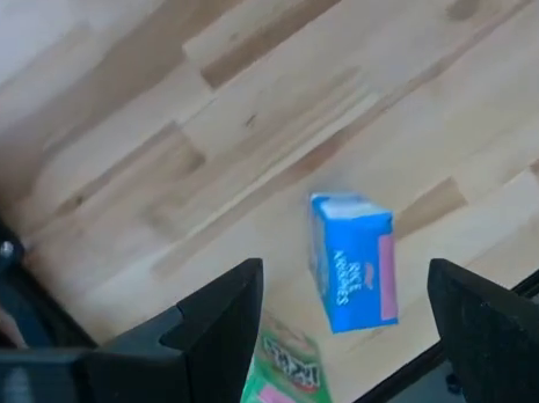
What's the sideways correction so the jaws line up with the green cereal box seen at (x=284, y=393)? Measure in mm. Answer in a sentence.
The sideways correction needed to align the end effector with the green cereal box seen at (x=284, y=393) is 31 mm to the left.
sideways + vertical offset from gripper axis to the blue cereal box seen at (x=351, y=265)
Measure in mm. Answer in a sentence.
Aligning the claw with the blue cereal box seen at (x=351, y=265) in the tool frame takes 10 mm to the right and 50 mm down.
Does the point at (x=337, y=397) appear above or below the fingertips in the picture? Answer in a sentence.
The point at (x=337, y=397) appears below the fingertips in the picture.
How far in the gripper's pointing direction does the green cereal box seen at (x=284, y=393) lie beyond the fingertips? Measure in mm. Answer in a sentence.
Ignoring sideways offset, the green cereal box seen at (x=284, y=393) is ahead of the fingertips along the gripper's pointing direction by 89 mm.
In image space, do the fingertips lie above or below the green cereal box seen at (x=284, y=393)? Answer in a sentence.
The fingertips appear above the green cereal box seen at (x=284, y=393) in the image.
